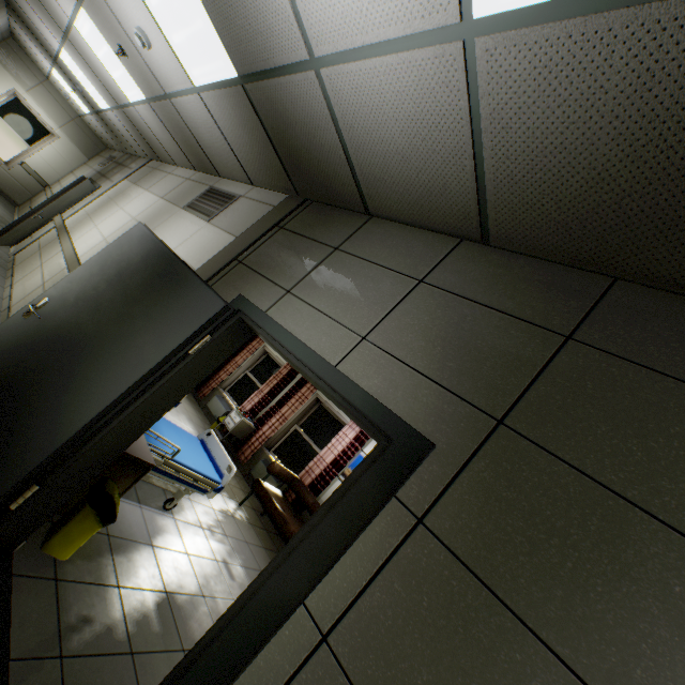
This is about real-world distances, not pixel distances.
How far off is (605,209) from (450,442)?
43.6 inches

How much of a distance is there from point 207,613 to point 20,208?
42.1ft

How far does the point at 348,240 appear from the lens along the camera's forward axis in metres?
2.55

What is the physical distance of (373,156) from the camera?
2.12 m

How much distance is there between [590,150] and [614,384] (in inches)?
34.1

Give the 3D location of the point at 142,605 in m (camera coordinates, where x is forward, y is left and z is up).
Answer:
(2.68, 1.56, -2.06)

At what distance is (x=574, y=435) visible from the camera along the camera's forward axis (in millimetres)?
1229

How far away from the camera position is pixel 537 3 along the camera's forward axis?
1.08 m

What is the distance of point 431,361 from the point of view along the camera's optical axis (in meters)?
1.64

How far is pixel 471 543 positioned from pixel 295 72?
262 centimetres

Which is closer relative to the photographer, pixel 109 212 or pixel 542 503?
pixel 542 503

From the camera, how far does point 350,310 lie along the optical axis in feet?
6.79

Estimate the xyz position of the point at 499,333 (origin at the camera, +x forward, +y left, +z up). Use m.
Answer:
(1.59, -0.73, 0.04)

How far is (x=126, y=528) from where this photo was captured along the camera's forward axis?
3.23 m

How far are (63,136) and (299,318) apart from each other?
1336 centimetres

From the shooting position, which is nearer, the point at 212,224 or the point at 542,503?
the point at 542,503

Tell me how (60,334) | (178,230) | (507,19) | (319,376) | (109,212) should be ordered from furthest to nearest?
(109,212) > (178,230) > (60,334) > (319,376) > (507,19)

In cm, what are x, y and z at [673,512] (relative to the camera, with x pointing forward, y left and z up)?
(101, -98, -50)

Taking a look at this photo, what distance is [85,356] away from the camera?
2.45m

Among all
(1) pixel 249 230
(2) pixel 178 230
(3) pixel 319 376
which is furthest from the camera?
(2) pixel 178 230

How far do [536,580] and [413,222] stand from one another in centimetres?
198

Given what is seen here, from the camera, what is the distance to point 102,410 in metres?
2.21
